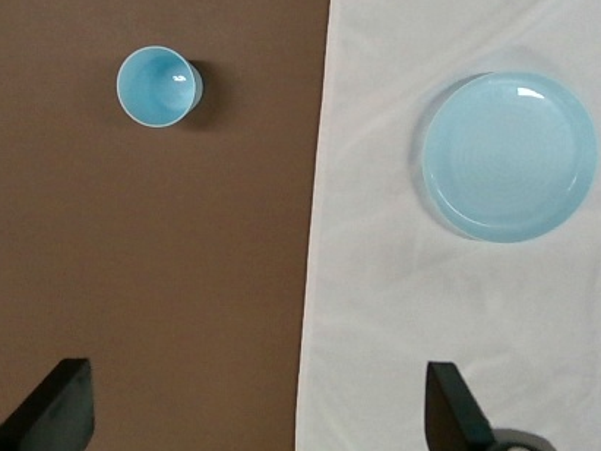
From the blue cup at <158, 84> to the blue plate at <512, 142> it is 38.7 cm.
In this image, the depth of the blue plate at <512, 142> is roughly 60.6 cm.
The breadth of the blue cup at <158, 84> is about 8.7 cm.
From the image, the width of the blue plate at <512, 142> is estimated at 18.7 cm.
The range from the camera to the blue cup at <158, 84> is 61.5 cm.
